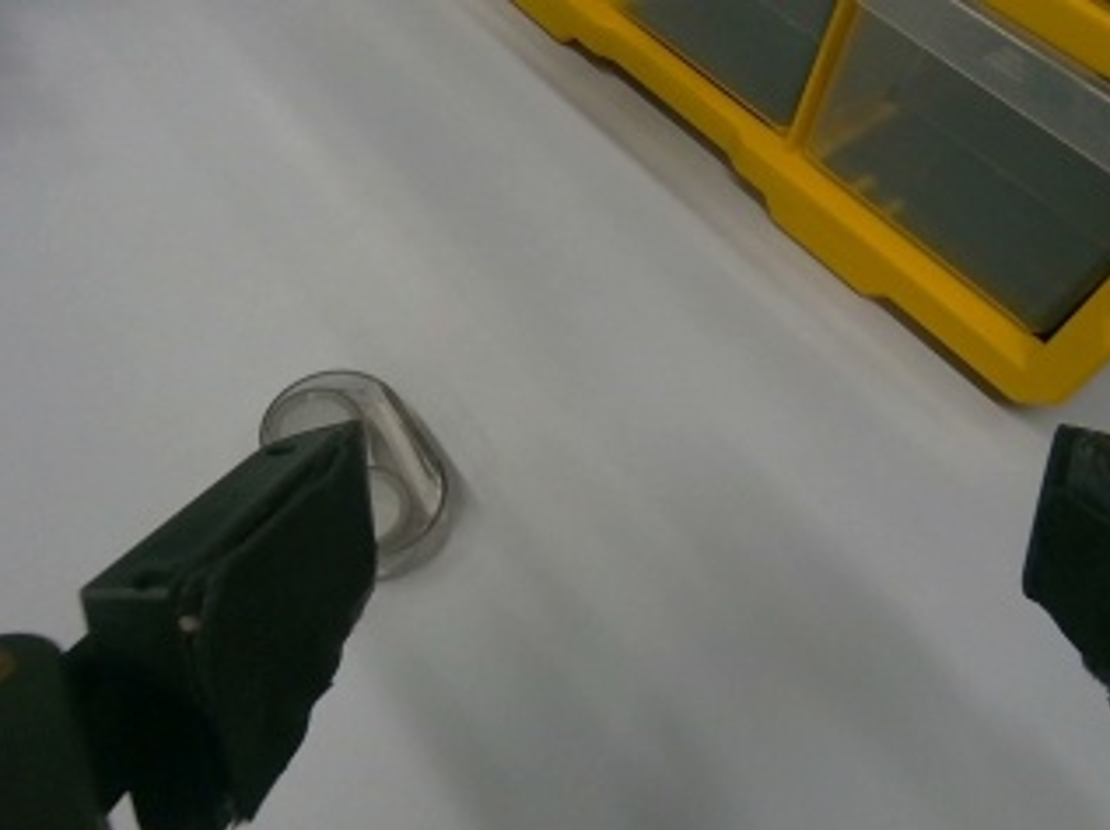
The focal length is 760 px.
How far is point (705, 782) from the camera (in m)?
0.198
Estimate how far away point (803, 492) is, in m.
0.248
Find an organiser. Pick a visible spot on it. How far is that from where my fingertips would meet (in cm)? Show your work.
Where the fingertips would meet: pixel (682, 464), depth ≈ 11.2 cm
Organiser: pixel (1003, 152), depth ≈ 23.8 cm
Forward = object depth - fingertip depth = 23.8 - 11.2 = 12.6 cm
Right of the fingertips ≈ 11.1 cm
Down from the fingertips ≈ -9.0 cm
Total distance = √(forward² + right² + down²) = √(12.6² + 11.1² + (-9.0)²) = 19.1 cm
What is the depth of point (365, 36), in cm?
34.6
